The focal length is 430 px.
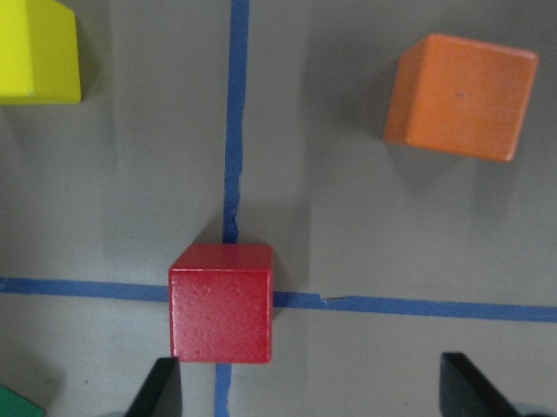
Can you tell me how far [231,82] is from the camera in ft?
0.767

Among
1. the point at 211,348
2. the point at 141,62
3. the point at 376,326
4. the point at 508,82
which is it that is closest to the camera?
the point at 508,82

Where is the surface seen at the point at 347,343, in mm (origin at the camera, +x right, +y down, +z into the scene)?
(42, 82, 258)

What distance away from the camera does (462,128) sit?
0.188m

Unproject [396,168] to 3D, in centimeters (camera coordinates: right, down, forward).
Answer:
(6.6, -2.2, 24.0)

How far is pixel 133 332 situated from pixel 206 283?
0.087 metres

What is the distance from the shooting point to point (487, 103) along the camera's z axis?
0.611 feet

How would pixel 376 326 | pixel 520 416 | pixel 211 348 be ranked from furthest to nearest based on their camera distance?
pixel 376 326 > pixel 211 348 > pixel 520 416

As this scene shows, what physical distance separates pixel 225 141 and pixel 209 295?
0.284 feet

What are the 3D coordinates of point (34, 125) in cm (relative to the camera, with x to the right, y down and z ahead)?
(-13.7, -4.7, 23.8)

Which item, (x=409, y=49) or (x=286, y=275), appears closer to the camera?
(x=409, y=49)

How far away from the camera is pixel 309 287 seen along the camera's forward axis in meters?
0.252

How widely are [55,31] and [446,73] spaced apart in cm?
18.2

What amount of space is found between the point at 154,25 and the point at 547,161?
22.8 cm

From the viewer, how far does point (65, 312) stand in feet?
0.844

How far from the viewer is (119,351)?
0.261m

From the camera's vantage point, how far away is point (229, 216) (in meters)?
0.246

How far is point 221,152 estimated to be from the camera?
24.0 cm

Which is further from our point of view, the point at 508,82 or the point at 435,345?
the point at 435,345

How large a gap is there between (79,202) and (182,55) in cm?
10.2

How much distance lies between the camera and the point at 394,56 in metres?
0.230

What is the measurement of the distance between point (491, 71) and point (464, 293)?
0.424ft
